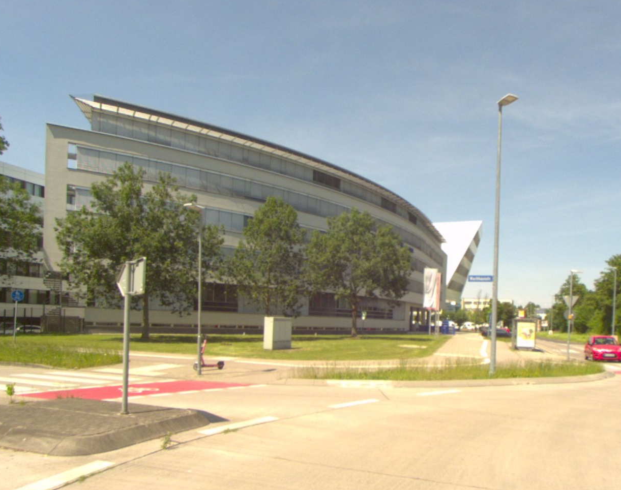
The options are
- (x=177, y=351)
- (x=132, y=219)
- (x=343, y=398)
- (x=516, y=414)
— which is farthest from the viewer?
(x=132, y=219)

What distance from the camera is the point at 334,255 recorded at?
3749cm

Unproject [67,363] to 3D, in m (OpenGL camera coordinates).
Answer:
(-8.33, -4.17, -16.48)

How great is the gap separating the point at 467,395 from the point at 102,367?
494 inches

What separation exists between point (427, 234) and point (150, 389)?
65063 mm

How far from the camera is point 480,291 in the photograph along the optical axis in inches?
549

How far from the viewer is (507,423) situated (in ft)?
26.1

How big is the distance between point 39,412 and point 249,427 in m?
3.48

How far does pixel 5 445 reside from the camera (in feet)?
19.0

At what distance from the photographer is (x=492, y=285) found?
1407 cm

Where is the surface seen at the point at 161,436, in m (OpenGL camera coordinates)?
(-2.02, -2.64, -6.23)

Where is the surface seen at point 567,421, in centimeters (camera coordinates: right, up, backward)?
(503, -339, -814)

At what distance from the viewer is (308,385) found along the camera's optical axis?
12.2m

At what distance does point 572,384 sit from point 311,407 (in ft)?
30.7

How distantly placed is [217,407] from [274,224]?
26464mm

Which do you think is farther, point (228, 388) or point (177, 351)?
point (177, 351)

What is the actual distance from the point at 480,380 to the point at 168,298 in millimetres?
25861

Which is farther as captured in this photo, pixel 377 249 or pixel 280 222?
pixel 377 249

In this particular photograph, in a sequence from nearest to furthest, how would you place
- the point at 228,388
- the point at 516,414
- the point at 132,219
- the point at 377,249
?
the point at 516,414
the point at 228,388
the point at 132,219
the point at 377,249

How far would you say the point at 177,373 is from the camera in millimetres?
15409

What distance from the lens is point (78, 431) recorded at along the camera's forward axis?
6378mm

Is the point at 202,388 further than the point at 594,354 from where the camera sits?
No

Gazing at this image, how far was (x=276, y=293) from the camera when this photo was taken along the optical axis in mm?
38493
